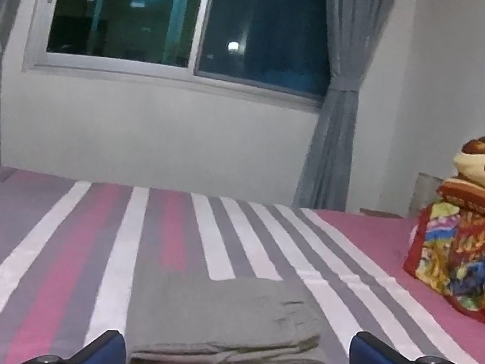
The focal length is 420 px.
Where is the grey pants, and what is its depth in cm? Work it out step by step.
Location: (225, 325)
Opposite edges: (127, 321), (326, 324)
Size in pixels = √((326 - 127)² + (324 - 321)²) = 199 px
Actual size ≈ 29.3 cm
Distance from the camera = focal length × actual size / size in pixels = 420 × 29.3 / 199 = 61.8 cm
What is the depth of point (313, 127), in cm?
219.1
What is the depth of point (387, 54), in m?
2.10
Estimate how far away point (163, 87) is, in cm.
197.6
